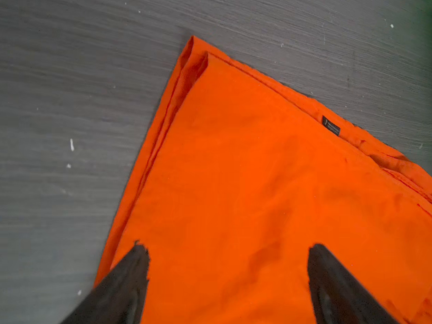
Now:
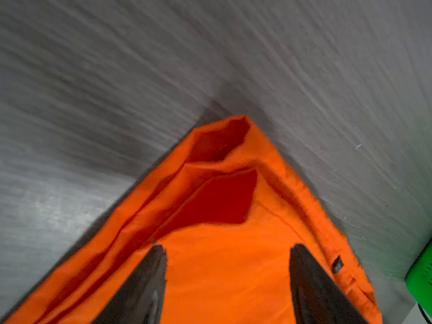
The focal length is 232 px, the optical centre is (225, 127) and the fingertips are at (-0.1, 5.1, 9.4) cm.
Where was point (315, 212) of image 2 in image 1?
[275, 85]
